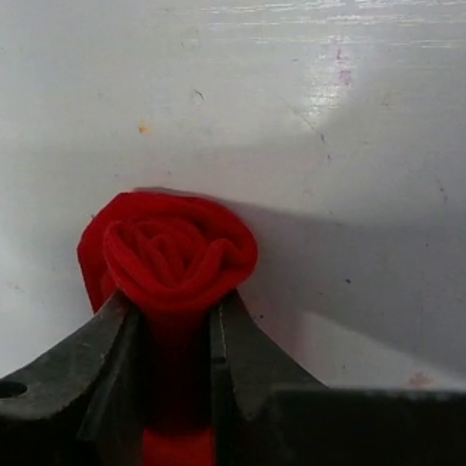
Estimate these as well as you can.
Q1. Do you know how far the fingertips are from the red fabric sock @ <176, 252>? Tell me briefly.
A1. Distance is 1.3 centimeters.

